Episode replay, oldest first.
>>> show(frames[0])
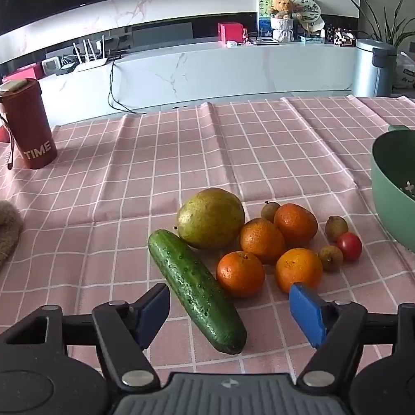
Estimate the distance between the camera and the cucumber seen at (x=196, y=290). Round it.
The z-distance from the camera to the cucumber seen at (x=196, y=290) is 25 centimeters.
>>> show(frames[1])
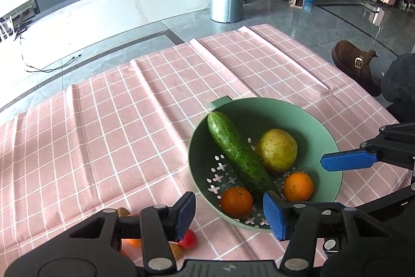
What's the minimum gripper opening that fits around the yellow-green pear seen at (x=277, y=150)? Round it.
A grasp on the yellow-green pear seen at (x=277, y=150) requires a jaw opening of about 6 centimeters.
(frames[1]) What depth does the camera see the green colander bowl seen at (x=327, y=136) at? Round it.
From where the picture was taken, the green colander bowl seen at (x=327, y=136) is about 30 centimeters away.
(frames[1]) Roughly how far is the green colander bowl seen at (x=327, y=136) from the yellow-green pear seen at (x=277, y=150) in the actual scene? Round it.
Going straight from the green colander bowl seen at (x=327, y=136) to the yellow-green pear seen at (x=277, y=150) covers 8 centimeters.
